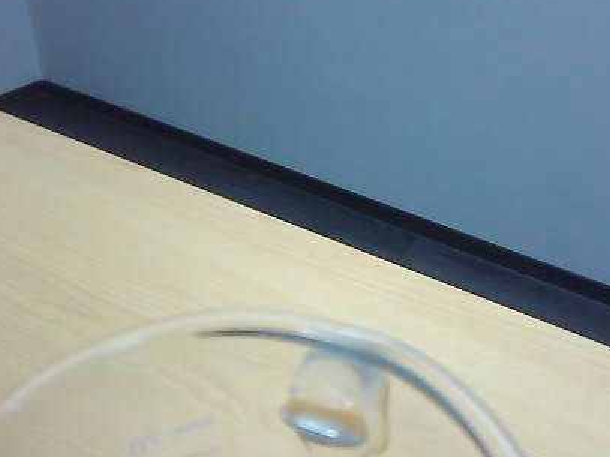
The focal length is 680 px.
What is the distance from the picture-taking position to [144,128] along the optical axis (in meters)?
2.314

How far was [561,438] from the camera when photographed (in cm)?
43.0

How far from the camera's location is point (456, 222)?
1.819 m

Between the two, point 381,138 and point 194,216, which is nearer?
point 194,216

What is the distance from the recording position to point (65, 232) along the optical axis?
1.945ft

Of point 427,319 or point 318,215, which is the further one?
point 318,215

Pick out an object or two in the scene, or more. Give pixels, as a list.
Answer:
- measuring cup [239, 403]

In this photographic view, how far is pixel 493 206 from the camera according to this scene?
1740 millimetres

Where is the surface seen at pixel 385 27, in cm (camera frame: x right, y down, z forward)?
(19.0, -46.8, 161.4)

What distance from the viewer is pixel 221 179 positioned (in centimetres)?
216.0

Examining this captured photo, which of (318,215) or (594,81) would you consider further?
(318,215)

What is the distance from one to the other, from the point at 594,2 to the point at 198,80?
3.574 ft

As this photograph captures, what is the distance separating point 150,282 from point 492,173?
130.3cm

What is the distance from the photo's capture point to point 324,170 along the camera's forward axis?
1.951 metres

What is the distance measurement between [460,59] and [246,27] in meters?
0.581

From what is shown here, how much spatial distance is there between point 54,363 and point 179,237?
16.5 cm

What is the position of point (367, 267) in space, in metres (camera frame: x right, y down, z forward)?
(0.053, 0.033, 0.574)

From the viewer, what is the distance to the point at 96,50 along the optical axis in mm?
2162
